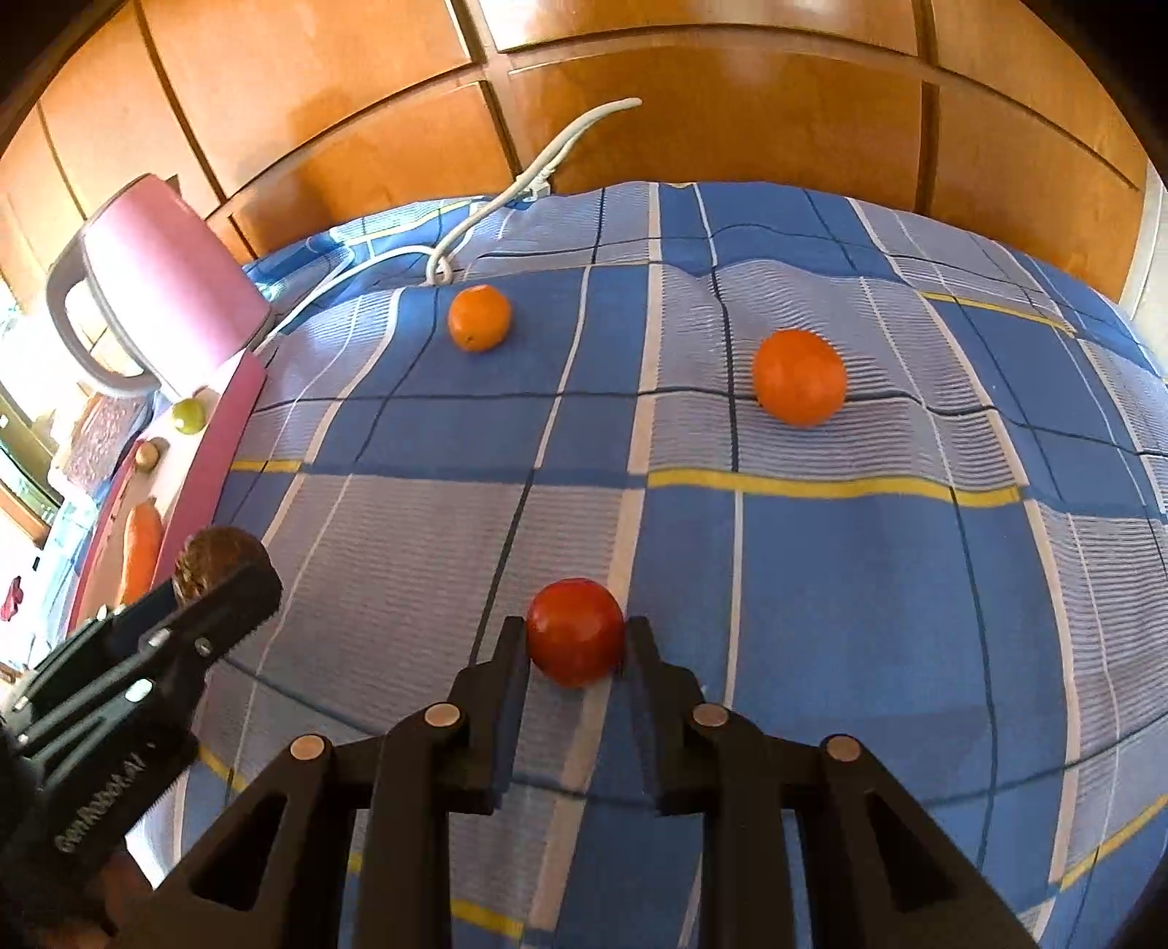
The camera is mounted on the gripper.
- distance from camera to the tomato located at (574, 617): 11 cm
